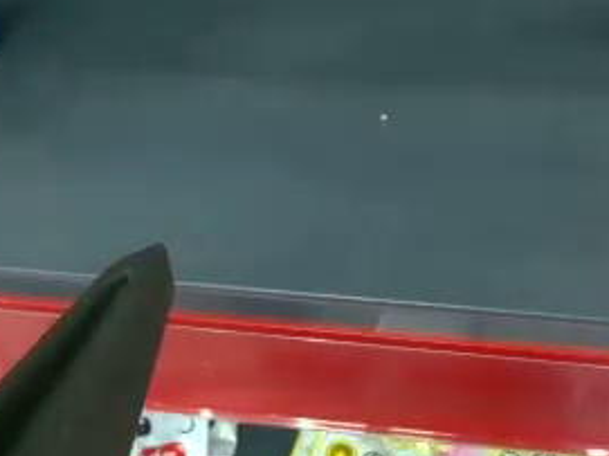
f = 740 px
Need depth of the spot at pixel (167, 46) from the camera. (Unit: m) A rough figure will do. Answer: I'd say 0.39m.
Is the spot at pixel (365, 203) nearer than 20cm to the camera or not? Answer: no
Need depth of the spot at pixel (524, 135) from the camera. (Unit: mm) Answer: The spot at pixel (524, 135) sits about 303mm away.
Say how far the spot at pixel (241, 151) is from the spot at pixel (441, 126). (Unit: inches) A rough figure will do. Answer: Best guess: 3in.
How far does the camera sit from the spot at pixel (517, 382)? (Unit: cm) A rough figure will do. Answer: The spot at pixel (517, 382) sits about 23cm away.
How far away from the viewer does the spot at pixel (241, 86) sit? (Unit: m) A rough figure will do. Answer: 0.36m or so.
